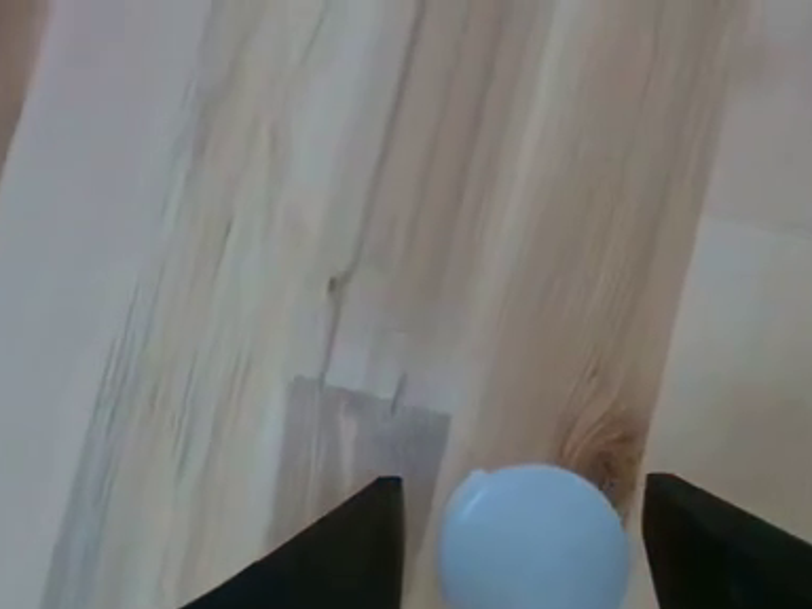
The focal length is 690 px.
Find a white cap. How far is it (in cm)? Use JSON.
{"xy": [531, 559], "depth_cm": 9.3}
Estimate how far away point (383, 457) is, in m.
0.16
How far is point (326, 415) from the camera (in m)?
0.16
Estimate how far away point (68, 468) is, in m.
0.17
